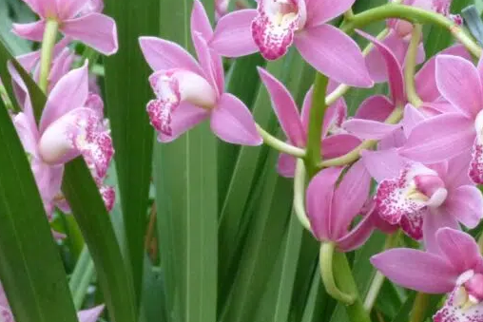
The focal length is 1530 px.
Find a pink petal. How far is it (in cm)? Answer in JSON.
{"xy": [416, 270], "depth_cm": 54.0}
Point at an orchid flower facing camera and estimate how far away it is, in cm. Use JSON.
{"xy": [467, 291], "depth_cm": 53.8}
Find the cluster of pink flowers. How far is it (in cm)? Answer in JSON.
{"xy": [420, 94], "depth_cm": 57.2}
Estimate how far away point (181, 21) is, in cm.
64.8
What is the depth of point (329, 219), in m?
0.562
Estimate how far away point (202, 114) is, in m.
0.554
